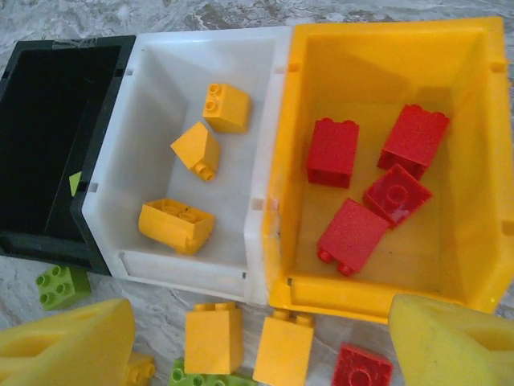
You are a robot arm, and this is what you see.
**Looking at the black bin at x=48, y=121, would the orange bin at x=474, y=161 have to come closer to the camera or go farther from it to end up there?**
farther

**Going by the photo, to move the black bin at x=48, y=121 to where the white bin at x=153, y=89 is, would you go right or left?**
right

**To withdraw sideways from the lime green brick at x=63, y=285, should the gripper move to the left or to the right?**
right

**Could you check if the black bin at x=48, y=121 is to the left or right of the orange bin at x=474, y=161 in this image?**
left

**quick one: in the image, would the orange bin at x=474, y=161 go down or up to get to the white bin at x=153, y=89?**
up

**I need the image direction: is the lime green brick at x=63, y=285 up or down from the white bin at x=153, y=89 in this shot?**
down

